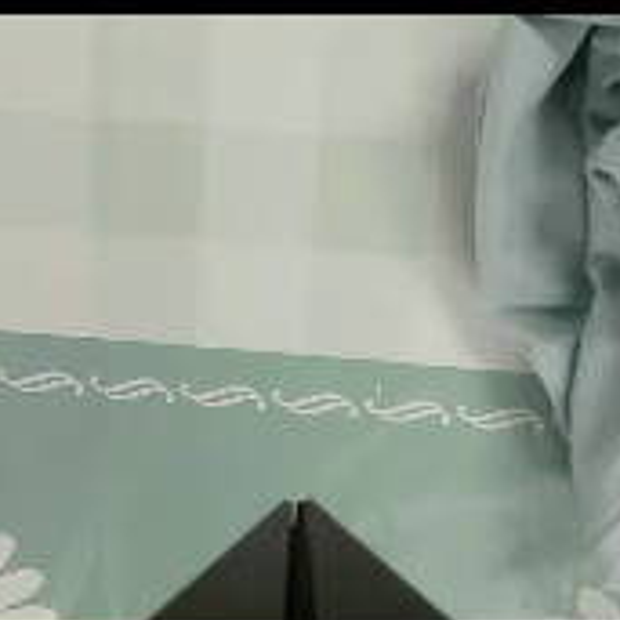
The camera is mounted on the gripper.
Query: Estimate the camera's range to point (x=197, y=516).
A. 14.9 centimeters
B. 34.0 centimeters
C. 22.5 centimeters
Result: B
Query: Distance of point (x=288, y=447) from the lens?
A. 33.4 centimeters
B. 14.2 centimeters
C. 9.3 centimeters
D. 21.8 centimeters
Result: A
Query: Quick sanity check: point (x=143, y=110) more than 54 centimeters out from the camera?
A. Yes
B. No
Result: B
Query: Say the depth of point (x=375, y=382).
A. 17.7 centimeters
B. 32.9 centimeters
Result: B
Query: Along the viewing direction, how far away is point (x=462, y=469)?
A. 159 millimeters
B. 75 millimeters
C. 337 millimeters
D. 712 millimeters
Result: C
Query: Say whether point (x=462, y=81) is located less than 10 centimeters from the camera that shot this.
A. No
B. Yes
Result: A
